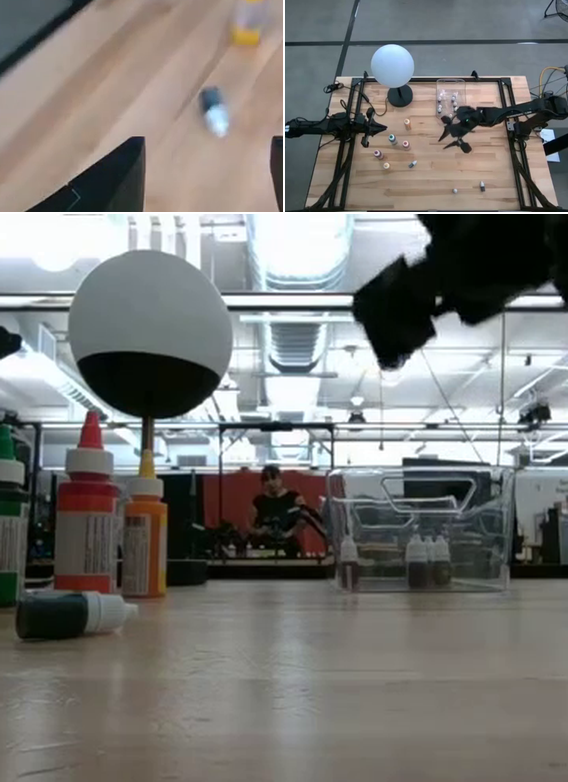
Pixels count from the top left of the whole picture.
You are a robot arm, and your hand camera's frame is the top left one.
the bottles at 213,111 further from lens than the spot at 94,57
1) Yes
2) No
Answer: 2)
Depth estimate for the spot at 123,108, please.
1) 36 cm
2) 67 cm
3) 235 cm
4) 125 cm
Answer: 1)
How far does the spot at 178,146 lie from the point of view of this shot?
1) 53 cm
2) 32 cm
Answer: 2)
